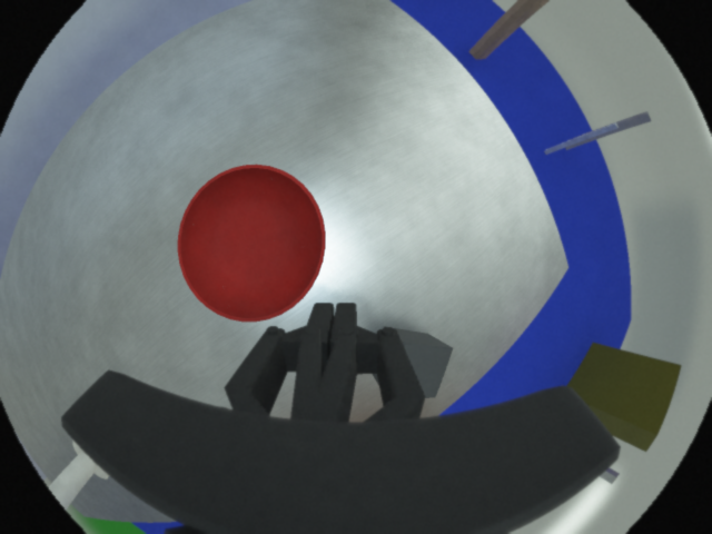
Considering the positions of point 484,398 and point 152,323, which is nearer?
point 152,323

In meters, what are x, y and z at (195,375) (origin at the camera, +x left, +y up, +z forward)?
(0.156, -0.105, 0.174)

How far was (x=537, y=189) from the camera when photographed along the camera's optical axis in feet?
0.83

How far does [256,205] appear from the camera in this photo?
0.592 ft

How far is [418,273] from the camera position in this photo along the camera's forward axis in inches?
8.48

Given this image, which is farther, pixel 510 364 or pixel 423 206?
pixel 510 364

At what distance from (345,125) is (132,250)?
24.5 cm

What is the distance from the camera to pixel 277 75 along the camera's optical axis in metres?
0.18

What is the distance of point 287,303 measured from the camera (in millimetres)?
168

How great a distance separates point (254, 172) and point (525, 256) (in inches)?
12.35

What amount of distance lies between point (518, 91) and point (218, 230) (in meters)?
2.71

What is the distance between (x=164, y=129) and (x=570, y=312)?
278.7 cm

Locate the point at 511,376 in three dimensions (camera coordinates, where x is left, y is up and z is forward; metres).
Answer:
(-1.227, -0.866, 1.441)

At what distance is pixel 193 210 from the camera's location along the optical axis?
0.15 m

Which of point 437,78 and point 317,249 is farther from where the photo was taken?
point 437,78

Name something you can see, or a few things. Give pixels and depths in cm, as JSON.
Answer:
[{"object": "block", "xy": [425, 359], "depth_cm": 16.8}, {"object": "bowl", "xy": [251, 243], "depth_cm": 18.1}]

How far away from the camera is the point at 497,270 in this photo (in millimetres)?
237

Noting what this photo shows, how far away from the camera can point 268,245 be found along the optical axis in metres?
0.18
